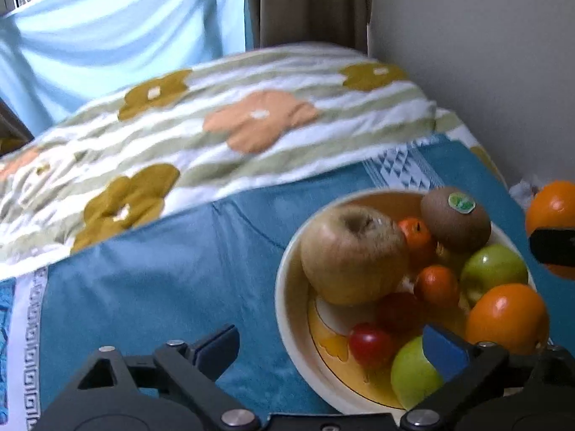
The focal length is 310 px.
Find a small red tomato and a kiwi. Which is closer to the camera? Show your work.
Small red tomato: pixel (369, 345), depth ≈ 20.3 cm
Kiwi: pixel (455, 217), depth ≈ 22.5 cm
Compare the depths: 20.3 < 22.5
Answer: small red tomato
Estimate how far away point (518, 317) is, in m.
0.164
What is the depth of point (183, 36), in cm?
106.1
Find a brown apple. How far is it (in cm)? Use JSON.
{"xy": [353, 255], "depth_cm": 19.8}
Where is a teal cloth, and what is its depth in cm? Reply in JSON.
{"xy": [168, 276], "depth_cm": 26.0}
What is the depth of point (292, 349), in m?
0.191
